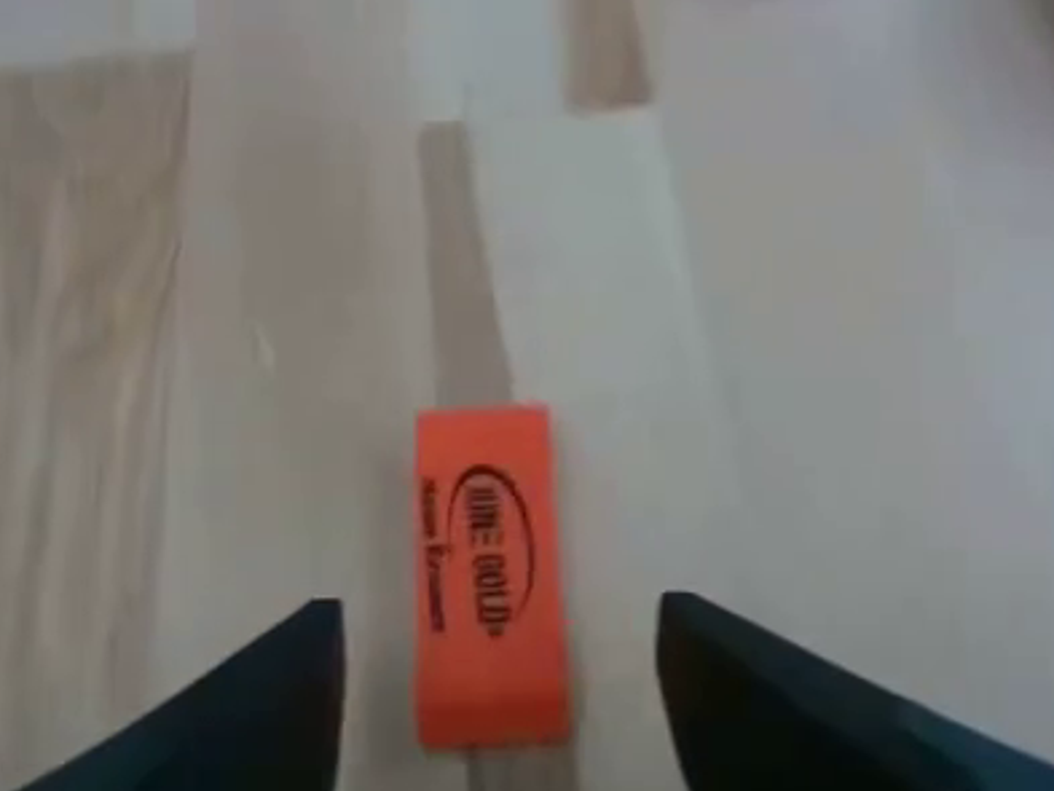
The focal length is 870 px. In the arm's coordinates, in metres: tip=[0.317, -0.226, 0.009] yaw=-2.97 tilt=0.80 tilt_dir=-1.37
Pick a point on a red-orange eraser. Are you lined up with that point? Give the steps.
Red-orange eraser: at (489, 567)
Spot straight below the gripper: (494, 650)
Gap right in the picture ≈ 0.000 m
Gap up in the picture ≈ 0.012 m
Picture right, in the arm's axes = (cos(yaw), sin(yaw)) = (cos(-2.97), sin(-2.97)) = (-0.985, -0.171)
Picture up, in the arm's axes = (-sin(yaw), cos(yaw)) = (0.171, -0.985)
Move = gap right × picture right + gap up × picture up = 0.000 × (-0.985, -0.171) + 0.012 × (0.171, -0.985) = (0.002, -0.012) m
Target = tip + move = (0.317, -0.226) + (0.002, -0.012) = (0.319, -0.238) m
Distance to move = √(0.002² + (-0.012)²) = 0.012 m
Lined up (within 0.02 m)? 0.012 < 0.02, so yes
